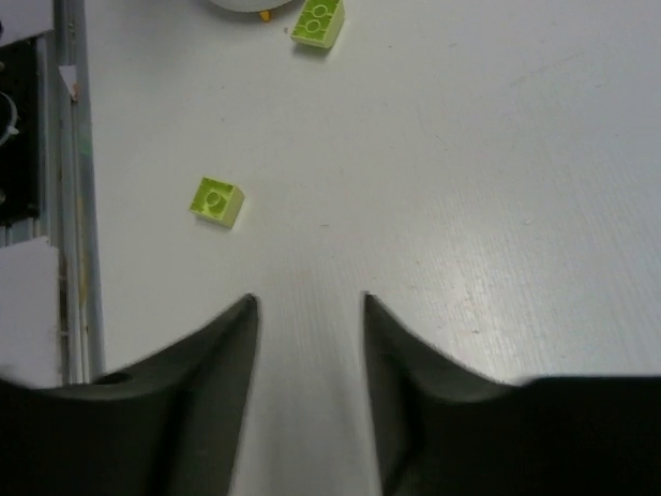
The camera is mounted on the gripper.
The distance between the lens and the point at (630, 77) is 33 centimeters.
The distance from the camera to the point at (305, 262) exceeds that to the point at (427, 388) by 26 centimeters.
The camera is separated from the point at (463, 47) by 36 centimeters.
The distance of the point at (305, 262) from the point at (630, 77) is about 29 centimeters.
